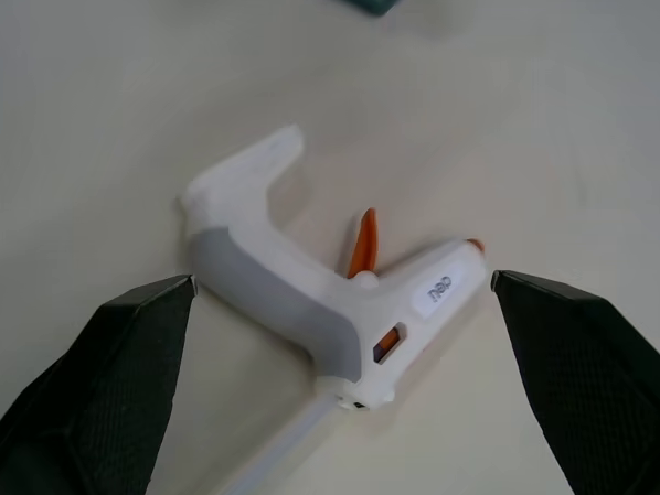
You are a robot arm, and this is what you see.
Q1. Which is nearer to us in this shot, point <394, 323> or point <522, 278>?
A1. point <522, 278>

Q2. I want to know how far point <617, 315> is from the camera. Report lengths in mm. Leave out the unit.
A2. 71

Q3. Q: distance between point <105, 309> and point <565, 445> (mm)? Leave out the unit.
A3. 83

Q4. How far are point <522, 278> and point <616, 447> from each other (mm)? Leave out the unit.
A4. 40

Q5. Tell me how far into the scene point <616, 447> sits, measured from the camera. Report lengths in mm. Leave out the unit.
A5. 62

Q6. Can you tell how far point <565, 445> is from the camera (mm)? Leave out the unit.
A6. 74

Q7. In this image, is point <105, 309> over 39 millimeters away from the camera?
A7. Yes

